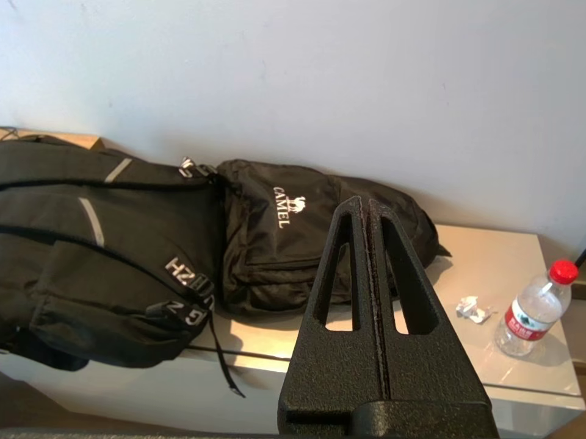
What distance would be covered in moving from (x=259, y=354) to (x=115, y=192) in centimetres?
32.8

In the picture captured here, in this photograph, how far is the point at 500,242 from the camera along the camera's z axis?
0.760 metres

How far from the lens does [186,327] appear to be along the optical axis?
21.22 inches

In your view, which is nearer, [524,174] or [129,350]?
[129,350]

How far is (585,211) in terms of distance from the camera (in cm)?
71.3

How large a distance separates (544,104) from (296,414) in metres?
0.684

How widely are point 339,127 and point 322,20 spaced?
178 mm

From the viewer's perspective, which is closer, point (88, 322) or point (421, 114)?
point (88, 322)

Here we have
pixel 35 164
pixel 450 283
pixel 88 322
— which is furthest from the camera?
pixel 450 283

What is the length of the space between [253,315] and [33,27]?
583 mm

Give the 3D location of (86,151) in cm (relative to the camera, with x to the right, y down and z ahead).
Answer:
(-31.9, -10.6, 65.3)

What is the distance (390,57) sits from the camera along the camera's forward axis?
585mm

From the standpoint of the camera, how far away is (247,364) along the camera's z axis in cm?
64.1

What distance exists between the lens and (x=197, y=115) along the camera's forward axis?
0.739 metres

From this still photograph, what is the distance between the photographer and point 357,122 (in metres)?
0.677

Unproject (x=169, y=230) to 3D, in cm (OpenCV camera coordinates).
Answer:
(-17.7, 1.6, 59.4)

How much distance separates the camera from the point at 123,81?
2.361ft

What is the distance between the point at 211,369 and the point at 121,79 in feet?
1.705

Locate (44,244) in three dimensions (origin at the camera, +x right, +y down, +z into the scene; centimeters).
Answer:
(-31.6, 3.2, 53.8)

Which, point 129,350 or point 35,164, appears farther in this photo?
point 35,164

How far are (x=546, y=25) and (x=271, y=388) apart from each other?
0.703 metres

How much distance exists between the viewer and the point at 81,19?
0.654 metres

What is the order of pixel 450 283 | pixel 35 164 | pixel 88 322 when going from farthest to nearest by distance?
pixel 450 283, pixel 35 164, pixel 88 322
